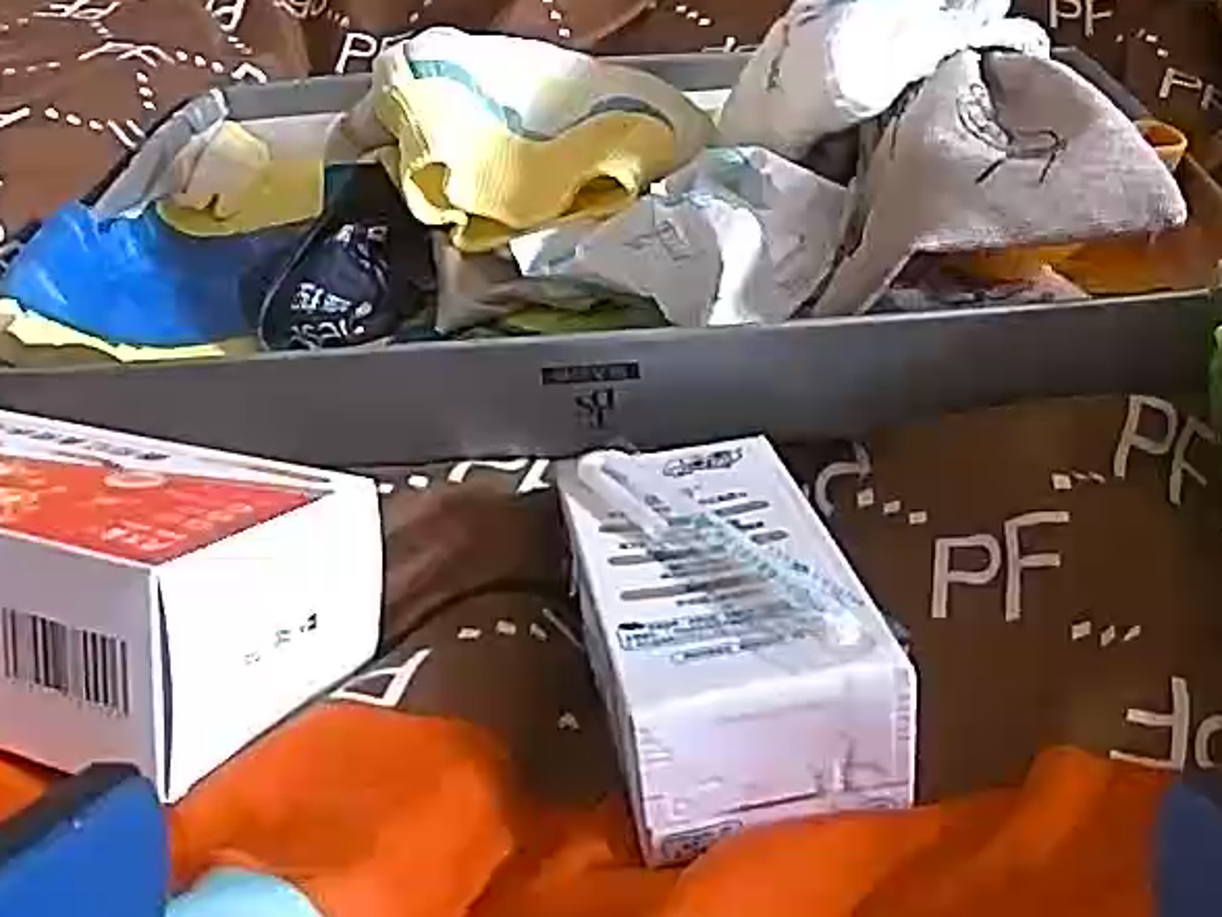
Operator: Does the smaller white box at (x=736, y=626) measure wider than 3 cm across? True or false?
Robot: true
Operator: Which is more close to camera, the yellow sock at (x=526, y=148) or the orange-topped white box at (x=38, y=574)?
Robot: the orange-topped white box
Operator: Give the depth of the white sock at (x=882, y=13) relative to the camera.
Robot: about 42.8 cm
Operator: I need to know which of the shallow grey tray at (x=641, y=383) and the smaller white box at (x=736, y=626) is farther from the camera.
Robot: the shallow grey tray
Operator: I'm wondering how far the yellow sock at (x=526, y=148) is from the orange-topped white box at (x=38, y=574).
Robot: about 25.7 cm
